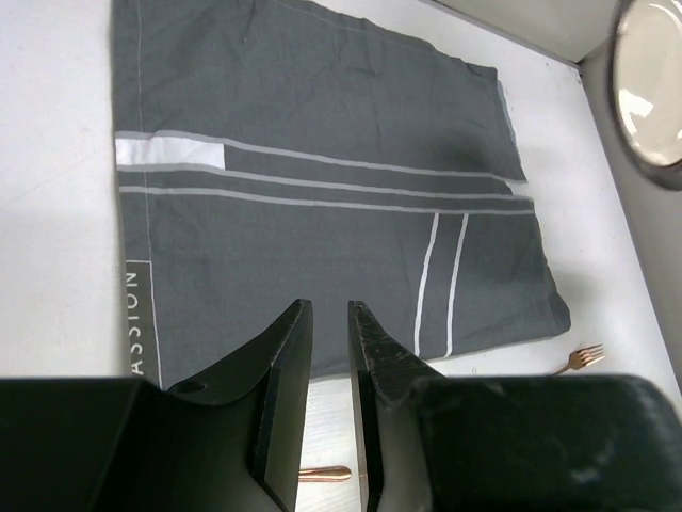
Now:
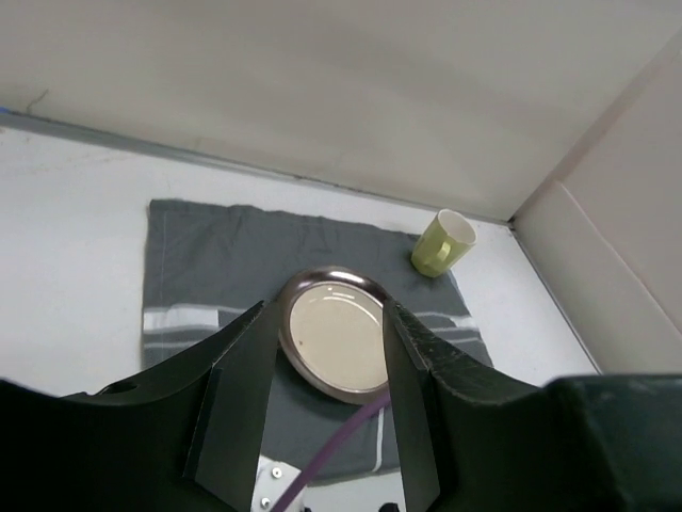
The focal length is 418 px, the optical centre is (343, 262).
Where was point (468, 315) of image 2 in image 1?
[524, 180]
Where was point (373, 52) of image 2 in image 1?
out of view
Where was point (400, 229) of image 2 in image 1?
[458, 55]
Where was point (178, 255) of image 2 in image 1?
[162, 52]
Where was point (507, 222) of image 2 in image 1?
[576, 64]
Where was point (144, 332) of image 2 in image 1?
[118, 168]
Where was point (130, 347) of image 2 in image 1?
[99, 187]
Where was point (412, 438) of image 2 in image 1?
on the gripper
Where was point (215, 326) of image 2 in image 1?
[221, 168]
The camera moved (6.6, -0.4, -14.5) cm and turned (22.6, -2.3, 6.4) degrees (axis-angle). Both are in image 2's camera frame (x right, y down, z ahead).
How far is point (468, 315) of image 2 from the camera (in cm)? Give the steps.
Same point in image 1: (524, 180)
Lens distortion: small
Corrected for the turn = (524, 180) rotated by (-22.6, 2.3, -6.4) degrees = (542, 326)
Shift in x = 542 - 468 = 74 px
Pixels from centre = 542 - 343 = 199 px
Depth = (focal length × move right - pixels from centre × move ahead) / shift = (418 × 6.6 - 199 × (-14.5)) / 74 = (2758.8 - (-2885.5)) / 74 = 5644.3 / 74 = 76.3 cm
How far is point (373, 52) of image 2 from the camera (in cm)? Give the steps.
Same point in image 1: out of view, so can't triangulate
Depth ≈ 67.4 cm
